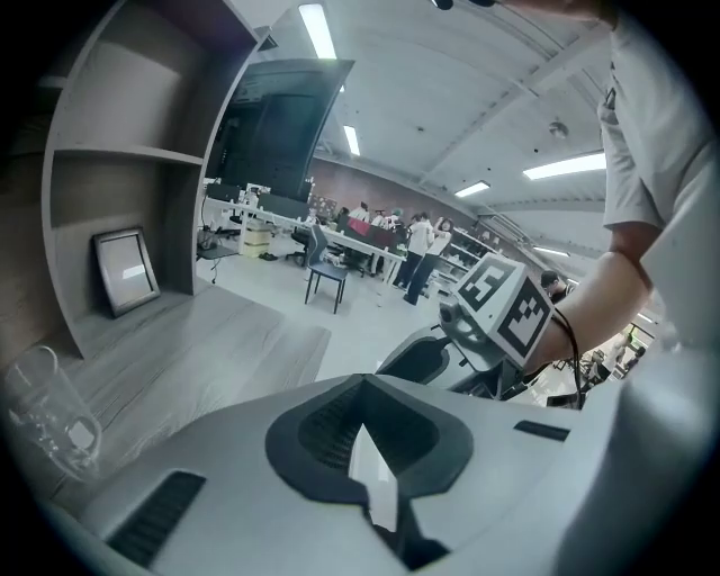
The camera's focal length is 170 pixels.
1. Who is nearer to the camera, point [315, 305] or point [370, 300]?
Point [315, 305]
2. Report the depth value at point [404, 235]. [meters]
2.10 meters
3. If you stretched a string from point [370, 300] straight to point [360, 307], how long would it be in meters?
0.36 meters
